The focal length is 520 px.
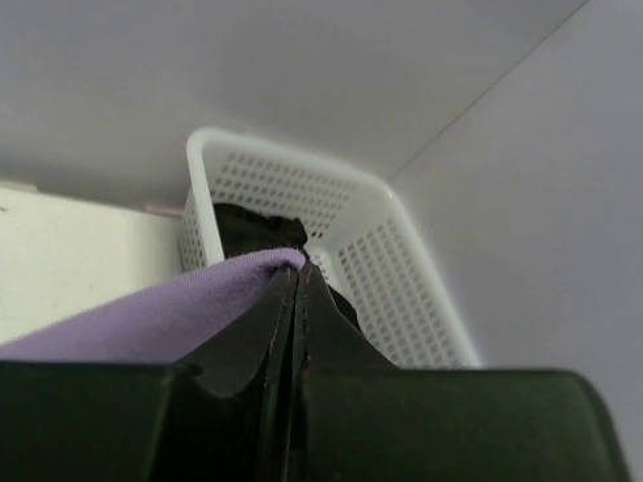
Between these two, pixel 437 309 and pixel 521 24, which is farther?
pixel 437 309

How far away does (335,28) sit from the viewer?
396mm

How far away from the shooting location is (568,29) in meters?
0.456

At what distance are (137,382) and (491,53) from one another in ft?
1.649

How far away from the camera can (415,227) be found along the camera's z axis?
564 mm

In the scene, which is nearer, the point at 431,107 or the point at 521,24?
the point at 521,24

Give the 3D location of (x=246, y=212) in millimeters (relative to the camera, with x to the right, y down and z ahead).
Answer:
(-72, -28, 492)

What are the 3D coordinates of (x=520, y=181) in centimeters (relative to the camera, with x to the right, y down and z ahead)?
(18.6, -5.5, 47.9)

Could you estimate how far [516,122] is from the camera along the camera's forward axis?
486 mm

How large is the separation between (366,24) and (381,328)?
0.305 meters

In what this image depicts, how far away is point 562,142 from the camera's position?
17.77 inches

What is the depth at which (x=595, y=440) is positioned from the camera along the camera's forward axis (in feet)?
0.104

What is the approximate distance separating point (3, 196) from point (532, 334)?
456 mm

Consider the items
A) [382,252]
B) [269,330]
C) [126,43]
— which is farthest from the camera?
[382,252]

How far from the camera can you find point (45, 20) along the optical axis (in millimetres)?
324

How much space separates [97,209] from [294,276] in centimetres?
37.2

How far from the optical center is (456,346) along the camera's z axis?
494mm
